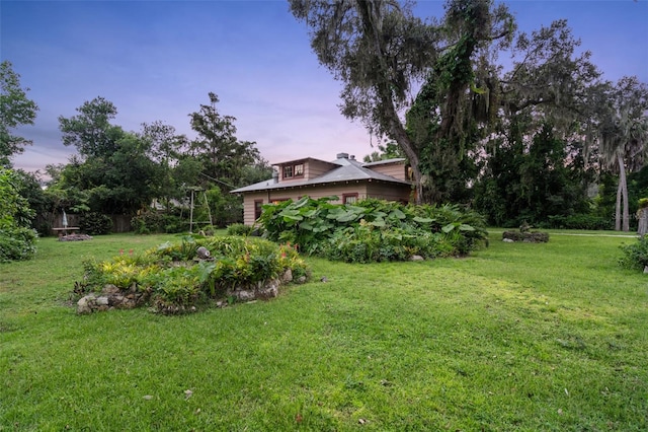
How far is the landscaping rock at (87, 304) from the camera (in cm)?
332.2
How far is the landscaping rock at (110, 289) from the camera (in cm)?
357.4
